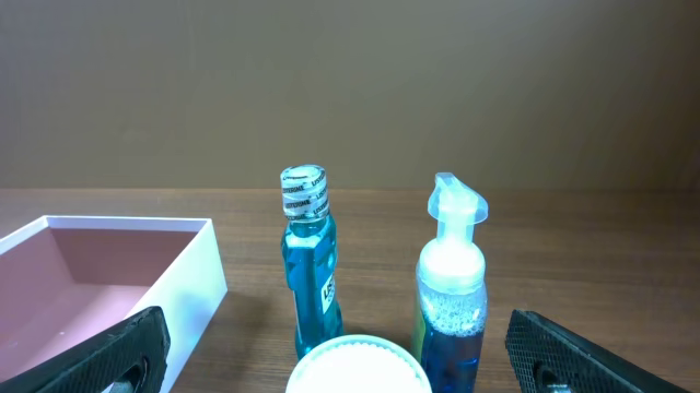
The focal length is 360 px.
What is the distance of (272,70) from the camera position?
561 millimetres

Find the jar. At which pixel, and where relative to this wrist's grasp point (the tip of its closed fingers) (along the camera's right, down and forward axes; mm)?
(356, 360), offset (6, 65, 118)

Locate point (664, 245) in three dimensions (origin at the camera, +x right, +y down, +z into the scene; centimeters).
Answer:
(40.9, 6.4, 45.2)

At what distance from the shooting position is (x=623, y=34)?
500mm

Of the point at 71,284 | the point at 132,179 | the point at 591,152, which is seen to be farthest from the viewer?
the point at 132,179

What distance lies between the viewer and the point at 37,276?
36.7cm

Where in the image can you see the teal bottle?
(310, 272)

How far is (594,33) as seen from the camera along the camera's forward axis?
19.78 inches

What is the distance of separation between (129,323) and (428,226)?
0.47 m

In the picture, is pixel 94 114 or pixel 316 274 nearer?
pixel 316 274

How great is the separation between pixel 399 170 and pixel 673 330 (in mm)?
398

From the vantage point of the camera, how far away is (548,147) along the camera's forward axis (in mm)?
582

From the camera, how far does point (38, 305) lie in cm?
37.0

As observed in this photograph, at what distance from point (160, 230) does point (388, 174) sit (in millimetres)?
379

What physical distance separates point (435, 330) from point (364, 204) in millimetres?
366

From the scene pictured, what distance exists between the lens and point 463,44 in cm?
52.2

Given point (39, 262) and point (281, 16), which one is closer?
point (39, 262)

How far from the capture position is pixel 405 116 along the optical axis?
1.892 ft

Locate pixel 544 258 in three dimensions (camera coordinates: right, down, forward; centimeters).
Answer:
(24.4, 7.8, 43.5)
